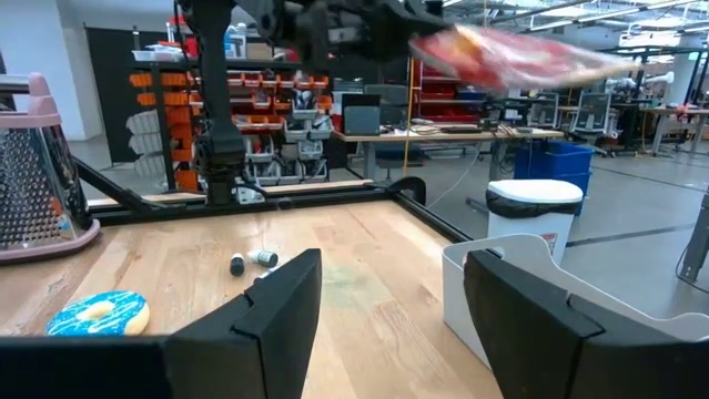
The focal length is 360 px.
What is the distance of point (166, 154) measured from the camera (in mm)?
2416

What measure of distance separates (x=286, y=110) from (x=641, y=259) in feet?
7.822

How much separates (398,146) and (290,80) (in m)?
0.943

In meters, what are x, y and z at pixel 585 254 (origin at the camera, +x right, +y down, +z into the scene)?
(1.473, 0.350, 2.277)

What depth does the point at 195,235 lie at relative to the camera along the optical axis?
1.985 ft

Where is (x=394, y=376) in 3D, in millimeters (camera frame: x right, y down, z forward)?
(35, 156, 316)

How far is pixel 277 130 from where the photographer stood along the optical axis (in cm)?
221.2

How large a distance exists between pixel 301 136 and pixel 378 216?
1.578 meters

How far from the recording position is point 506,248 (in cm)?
40.9

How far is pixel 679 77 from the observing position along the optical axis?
4.676 m

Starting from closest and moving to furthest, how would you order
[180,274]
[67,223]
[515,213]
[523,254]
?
[523,254], [180,274], [67,223], [515,213]

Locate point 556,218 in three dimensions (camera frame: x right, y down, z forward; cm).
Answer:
(94.5, 9.1, 167.5)

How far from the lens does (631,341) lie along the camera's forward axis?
56 millimetres

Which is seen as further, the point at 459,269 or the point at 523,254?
the point at 523,254

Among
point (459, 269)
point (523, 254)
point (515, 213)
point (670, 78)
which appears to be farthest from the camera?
point (670, 78)

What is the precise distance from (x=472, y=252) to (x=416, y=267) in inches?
16.35

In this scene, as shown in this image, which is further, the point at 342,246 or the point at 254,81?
the point at 254,81

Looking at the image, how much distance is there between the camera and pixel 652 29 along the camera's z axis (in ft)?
15.436

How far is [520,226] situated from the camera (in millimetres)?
1682

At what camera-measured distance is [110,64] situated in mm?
3331

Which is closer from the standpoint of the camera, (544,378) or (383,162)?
(544,378)

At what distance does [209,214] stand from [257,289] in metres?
0.665

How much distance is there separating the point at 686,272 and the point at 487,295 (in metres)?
2.667
